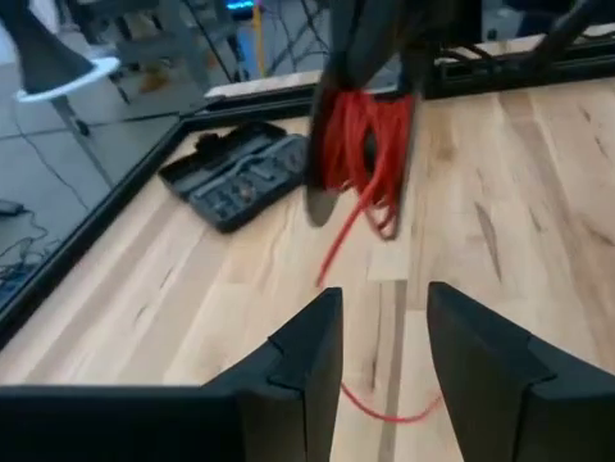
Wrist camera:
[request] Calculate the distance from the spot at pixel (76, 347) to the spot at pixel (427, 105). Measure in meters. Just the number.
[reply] 0.477
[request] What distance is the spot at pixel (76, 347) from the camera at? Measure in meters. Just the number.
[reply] 0.374
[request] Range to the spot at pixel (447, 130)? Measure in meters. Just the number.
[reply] 0.483
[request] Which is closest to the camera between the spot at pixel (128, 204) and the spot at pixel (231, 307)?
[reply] spot at pixel (231, 307)
